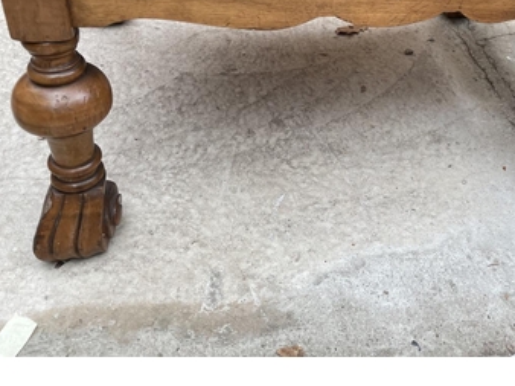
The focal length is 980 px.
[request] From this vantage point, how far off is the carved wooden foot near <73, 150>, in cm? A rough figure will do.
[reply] 88 cm.
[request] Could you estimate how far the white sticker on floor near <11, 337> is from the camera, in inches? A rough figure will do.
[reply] Its depth is about 33 in.
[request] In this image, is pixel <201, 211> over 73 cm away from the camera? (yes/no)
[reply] Yes.
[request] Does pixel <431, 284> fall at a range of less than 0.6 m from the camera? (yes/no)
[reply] No.
